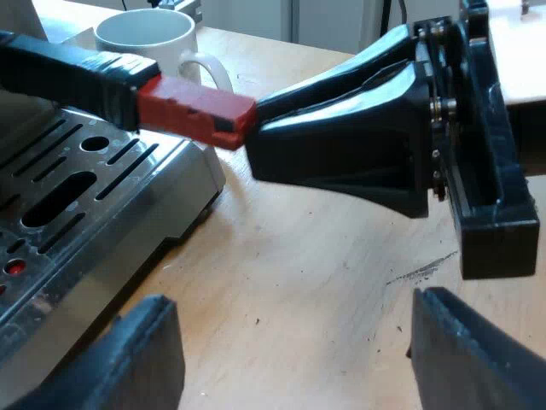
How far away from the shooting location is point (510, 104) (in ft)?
0.528

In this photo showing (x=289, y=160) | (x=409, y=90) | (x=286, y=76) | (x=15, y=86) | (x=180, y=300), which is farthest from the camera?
(x=286, y=76)

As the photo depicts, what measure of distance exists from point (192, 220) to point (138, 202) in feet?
0.172

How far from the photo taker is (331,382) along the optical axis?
284 mm

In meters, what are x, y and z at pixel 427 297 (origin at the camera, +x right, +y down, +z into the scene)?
(0.031, 0.017, 0.108)

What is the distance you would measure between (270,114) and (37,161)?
19.9cm

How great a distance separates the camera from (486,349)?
8.7 centimetres

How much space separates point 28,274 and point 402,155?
0.198m

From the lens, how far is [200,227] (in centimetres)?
37.9

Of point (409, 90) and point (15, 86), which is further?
point (15, 86)

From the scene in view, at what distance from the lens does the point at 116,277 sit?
298 millimetres

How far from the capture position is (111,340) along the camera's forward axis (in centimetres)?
9.5

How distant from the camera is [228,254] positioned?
14.07 inches

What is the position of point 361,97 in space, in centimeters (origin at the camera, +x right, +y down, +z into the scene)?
(2.9, -4.3, 18.7)

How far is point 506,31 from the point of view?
167 millimetres

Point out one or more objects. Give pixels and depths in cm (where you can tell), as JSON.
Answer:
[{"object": "white mug", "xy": [148, 38]}, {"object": "red block", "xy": [193, 109], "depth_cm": 20.1}]

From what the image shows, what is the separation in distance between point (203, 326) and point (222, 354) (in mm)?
24

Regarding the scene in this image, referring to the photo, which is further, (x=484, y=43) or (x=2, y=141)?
(x=2, y=141)
